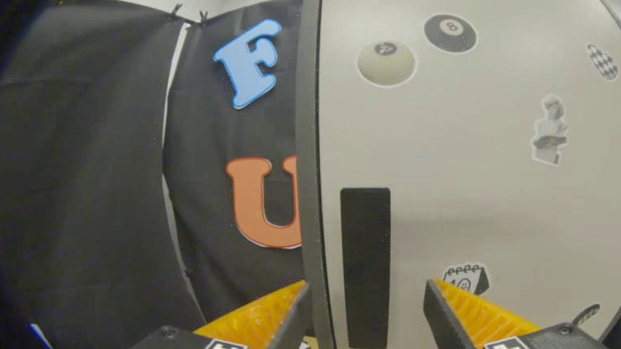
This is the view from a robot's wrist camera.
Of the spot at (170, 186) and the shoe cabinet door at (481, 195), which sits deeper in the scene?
the spot at (170, 186)

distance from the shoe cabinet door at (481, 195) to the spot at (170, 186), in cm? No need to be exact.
102 centimetres

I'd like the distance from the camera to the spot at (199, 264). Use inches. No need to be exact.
35 inches

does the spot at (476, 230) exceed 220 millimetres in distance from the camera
no

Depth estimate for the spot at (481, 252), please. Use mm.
155 millimetres

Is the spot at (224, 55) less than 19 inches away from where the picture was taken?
no

